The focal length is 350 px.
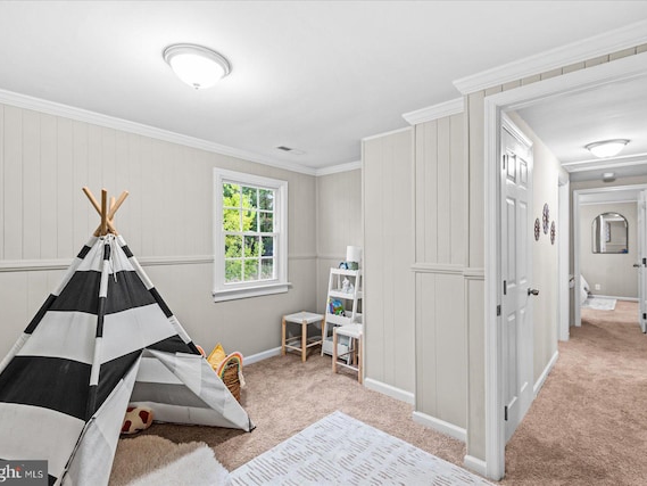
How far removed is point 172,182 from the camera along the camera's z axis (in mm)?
3446

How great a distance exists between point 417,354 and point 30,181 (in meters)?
3.20

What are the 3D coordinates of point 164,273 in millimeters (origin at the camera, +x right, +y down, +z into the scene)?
(-1513, 292, 3381)

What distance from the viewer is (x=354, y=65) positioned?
2056 mm

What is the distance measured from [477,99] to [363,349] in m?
2.41

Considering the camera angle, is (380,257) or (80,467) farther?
(380,257)

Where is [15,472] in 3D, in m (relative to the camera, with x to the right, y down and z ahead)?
(-1.52, 1.14, 1.78)

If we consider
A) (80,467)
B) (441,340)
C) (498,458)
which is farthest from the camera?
(441,340)

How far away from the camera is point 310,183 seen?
4847 mm

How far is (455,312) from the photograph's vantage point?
2540mm

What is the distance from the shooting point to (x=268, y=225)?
176 inches

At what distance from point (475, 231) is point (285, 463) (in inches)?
75.4

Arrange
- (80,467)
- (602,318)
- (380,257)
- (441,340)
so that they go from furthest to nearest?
(602,318)
(380,257)
(441,340)
(80,467)

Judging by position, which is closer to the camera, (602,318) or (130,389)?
(130,389)

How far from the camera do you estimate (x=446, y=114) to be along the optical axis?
8.45 feet

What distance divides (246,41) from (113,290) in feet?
5.36

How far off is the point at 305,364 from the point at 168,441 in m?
1.76

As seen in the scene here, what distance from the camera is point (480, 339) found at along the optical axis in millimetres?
2199

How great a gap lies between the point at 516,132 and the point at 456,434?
2.23 m

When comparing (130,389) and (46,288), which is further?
(46,288)

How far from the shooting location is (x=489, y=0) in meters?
1.48

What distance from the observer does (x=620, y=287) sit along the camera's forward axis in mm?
7954

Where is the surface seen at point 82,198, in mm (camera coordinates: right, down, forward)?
(-1946, -359, 2887)
